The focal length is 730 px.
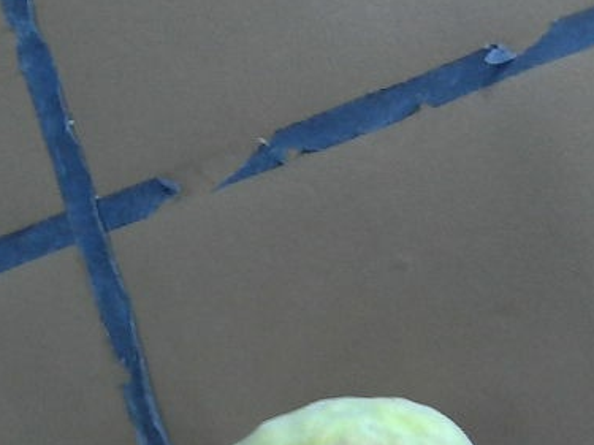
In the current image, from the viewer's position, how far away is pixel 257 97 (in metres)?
0.207

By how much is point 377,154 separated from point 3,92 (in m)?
0.113

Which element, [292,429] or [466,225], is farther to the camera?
[466,225]

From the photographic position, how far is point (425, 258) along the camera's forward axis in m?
0.194

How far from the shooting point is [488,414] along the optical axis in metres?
0.188

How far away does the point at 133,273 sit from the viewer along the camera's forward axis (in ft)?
0.680

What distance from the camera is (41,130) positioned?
0.710 feet

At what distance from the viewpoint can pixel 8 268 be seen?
21.4cm

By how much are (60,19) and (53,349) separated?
3.81 inches

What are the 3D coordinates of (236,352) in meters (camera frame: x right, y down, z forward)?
(-0.017, 0.036, 0.200)

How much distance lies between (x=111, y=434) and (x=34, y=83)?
105 millimetres

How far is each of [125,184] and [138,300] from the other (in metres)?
0.033

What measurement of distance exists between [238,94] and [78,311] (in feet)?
0.251

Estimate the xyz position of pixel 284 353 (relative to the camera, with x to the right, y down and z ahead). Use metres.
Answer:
(-0.003, 0.036, 0.198)

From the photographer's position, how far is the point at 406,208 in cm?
19.7

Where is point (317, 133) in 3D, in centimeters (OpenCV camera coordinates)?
(0.6, -2.4, 20.3)

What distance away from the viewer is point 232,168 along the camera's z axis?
0.206m

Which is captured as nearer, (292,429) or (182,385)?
(292,429)

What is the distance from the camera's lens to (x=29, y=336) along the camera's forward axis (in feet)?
0.690

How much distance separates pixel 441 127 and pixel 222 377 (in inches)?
3.55
